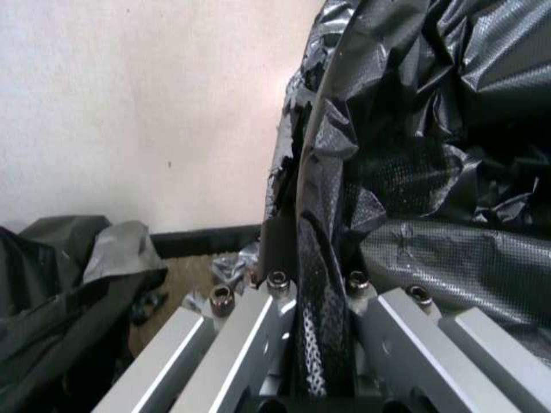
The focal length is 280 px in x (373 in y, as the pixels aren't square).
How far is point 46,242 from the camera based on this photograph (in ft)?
1.065

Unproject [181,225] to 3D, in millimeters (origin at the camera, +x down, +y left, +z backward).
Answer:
(19, 159, -473)

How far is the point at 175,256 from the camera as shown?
0.505m

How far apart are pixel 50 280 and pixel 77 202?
0.123m

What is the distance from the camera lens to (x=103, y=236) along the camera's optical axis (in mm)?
360

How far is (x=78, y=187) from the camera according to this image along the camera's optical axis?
1.259ft

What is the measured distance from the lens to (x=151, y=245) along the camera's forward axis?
428mm

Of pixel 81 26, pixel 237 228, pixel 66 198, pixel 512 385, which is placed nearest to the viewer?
pixel 512 385

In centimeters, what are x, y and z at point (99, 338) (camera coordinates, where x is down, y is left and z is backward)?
(10.1, 18.5, -29.2)

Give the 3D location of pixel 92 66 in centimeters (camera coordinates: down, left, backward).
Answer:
(-11.6, 19.8, -30.0)

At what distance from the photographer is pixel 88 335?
0.284 meters

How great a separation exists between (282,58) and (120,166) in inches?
9.51

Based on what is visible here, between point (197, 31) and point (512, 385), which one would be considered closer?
point (512, 385)

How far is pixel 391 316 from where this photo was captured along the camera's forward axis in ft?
0.267

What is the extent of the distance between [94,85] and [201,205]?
0.195 m

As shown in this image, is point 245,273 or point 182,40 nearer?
point 182,40

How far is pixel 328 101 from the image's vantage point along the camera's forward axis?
0.400 ft

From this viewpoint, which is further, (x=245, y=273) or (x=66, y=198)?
(x=245, y=273)

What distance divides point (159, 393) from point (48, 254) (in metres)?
0.335

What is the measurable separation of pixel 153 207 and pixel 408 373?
0.428 meters

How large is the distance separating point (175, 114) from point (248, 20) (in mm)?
126

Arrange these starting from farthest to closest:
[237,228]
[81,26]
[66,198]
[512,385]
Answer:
[237,228] > [66,198] > [81,26] > [512,385]

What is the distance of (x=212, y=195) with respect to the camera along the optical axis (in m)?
0.451
